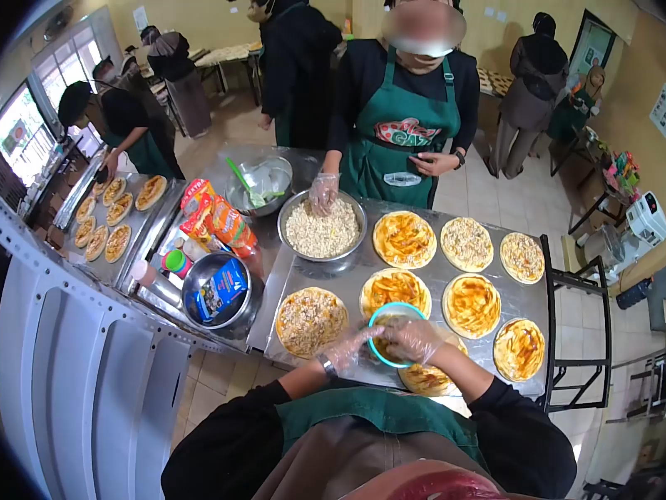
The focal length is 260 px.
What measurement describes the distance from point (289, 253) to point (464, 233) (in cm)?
57.8

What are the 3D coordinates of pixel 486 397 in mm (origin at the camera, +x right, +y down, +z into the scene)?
(265, 262, 332)

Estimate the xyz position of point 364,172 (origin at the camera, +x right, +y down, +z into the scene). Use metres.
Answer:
(0.106, -0.263, 0.839)

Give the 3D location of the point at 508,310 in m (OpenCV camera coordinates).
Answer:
(0.558, 0.199, 0.660)

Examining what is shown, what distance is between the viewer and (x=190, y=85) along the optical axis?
212.9cm

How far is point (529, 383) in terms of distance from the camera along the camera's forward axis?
0.534 meters

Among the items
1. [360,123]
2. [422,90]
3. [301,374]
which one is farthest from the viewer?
[360,123]

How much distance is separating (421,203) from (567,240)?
182.5 centimetres

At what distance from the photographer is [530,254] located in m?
0.707

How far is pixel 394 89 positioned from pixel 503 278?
0.680 metres

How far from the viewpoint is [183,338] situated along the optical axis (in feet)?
1.988

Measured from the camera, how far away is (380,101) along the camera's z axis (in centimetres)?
60.3

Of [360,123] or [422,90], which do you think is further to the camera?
[360,123]

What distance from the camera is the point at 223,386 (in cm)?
125.7

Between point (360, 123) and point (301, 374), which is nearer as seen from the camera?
point (301, 374)

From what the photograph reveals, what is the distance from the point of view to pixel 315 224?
2.597ft

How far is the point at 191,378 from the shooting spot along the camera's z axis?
1.320 metres

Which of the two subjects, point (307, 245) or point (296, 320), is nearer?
point (296, 320)

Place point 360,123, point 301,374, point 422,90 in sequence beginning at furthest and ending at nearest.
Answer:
point 360,123
point 422,90
point 301,374

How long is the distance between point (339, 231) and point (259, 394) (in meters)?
0.532

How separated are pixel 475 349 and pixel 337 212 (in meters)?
0.602

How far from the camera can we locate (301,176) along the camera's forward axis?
3.416 ft

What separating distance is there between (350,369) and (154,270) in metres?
0.615
